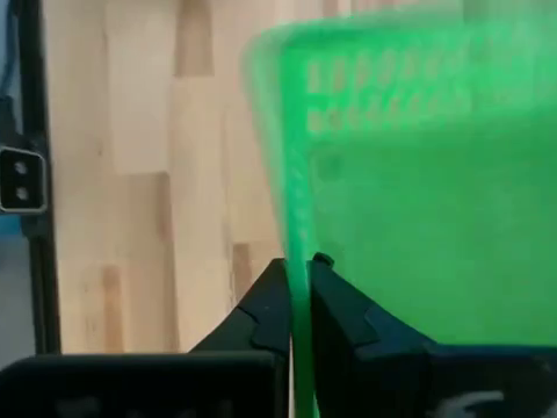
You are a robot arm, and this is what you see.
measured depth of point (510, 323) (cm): 20.1
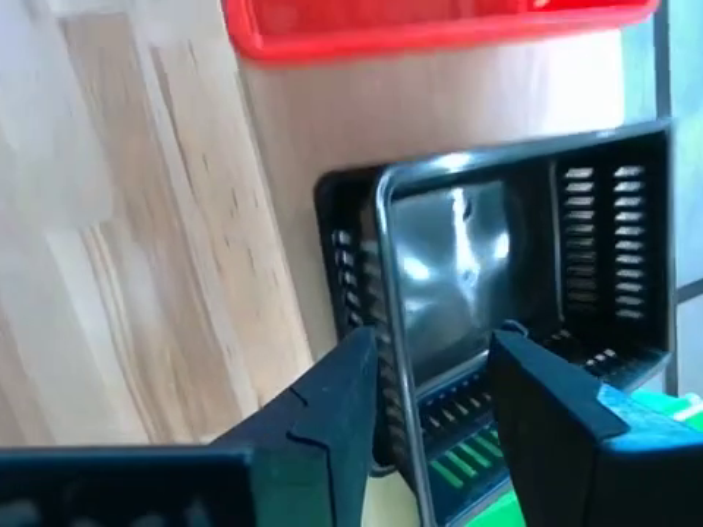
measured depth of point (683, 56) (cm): 142.7
